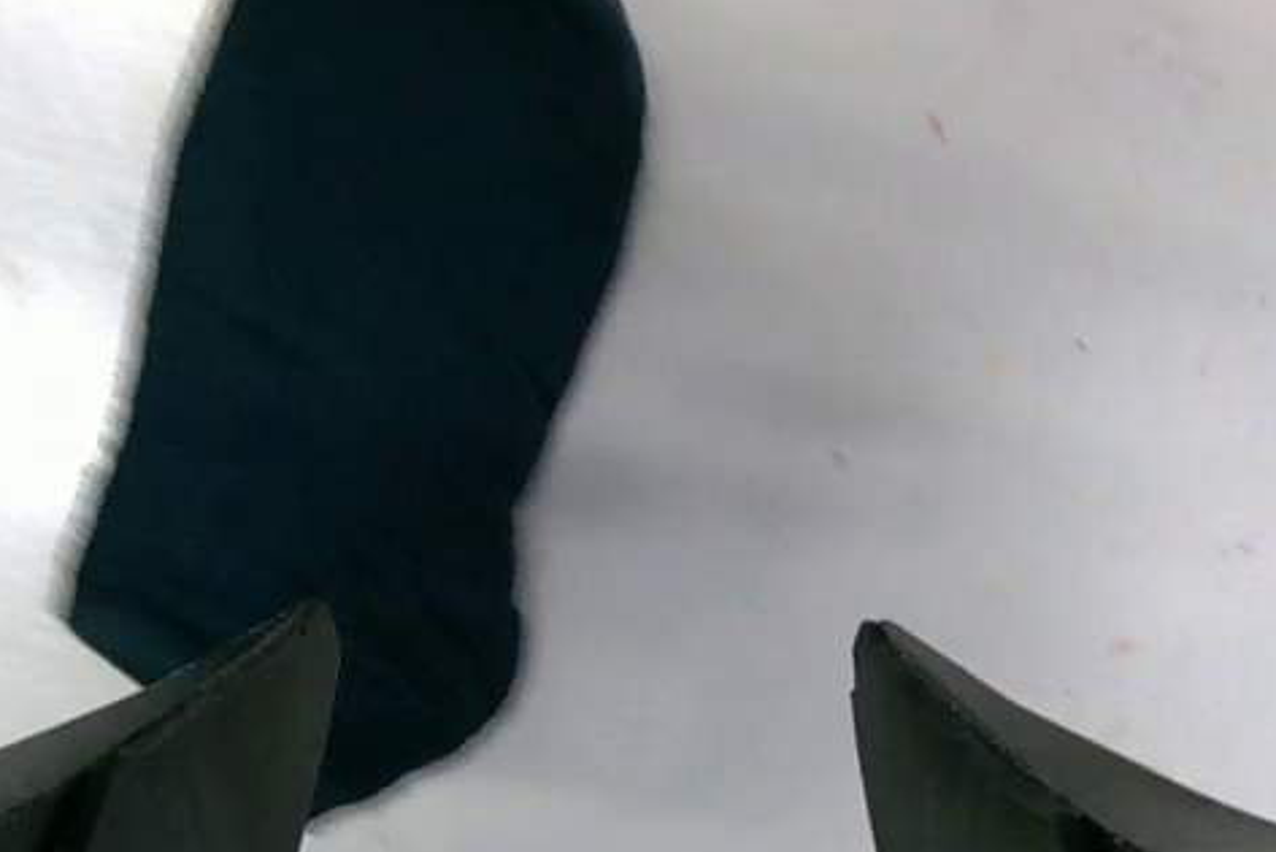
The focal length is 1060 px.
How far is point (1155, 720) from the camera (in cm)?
29.5
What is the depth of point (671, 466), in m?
0.240
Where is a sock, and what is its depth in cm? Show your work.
Pixel: (382, 293)
Opposite edges: (149, 292), (563, 395)
Apparent size = √((563 - 149)² + (395 - 292)²) = 427 px
Actual size ≈ 8.4 cm
Distance = focal length · actual size / apparent size = 1060 · 8.4 / 427 = 20.9 cm
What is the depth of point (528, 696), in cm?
25.2
